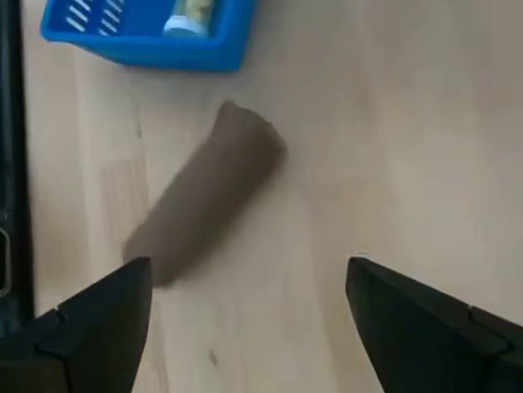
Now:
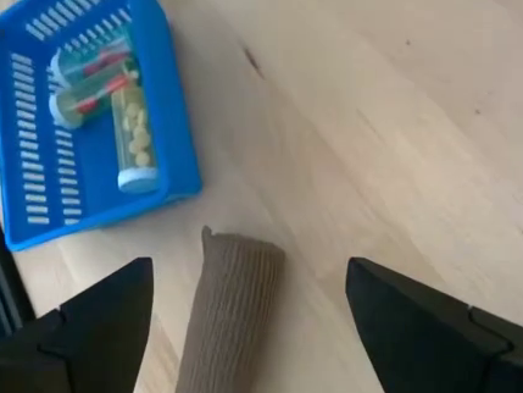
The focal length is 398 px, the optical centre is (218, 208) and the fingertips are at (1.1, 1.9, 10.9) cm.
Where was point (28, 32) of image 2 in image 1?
out of view
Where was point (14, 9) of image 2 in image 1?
out of view
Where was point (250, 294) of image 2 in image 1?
[241, 170]
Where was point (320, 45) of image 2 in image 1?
out of view
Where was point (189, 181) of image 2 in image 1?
[232, 55]
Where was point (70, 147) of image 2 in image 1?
out of view
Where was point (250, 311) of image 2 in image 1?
[234, 184]
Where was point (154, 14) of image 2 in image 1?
out of view
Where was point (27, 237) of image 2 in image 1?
[61, 30]
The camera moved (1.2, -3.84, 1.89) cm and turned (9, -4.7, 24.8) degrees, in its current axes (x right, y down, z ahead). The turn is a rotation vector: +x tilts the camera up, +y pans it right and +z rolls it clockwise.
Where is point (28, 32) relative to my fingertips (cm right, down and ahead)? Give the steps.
Match in image 1: out of view, so can't triangulate
Estimated depth ≈ 25.8 cm
Right of the camera = (x − centre x) × depth / focal length = (28 − 218) × 25.8 / 398 = -12.3 cm
Down from the camera = (y − centre y) × depth / focal length = (32 − 208) × 25.8 / 398 = -11.4 cm
From the fingertips = (right, down, depth) − fingertips = (-12.3, -11.4, 25.8) − (1.1, 1.9, 10.9) = (-13.4, -13.3, 14.9) cm
Would the fingertips close on that exact spot? no
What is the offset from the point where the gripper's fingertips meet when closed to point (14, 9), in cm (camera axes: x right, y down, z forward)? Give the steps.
Match in image 1: out of view, so can't triangulate
Estimated depth ≈ 24.5 cm
Right of the camera ≈ -12.8 cm
Down from the camera ≈ -12.4 cm
From the fingertips = (right, down, depth) − fingertips = (-12.8, -12.4, 24.5) − (1.1, 1.9, 10.9) = (-13.9, -14.3, 13.6) cm
Would the fingertips close on that exact spot? no
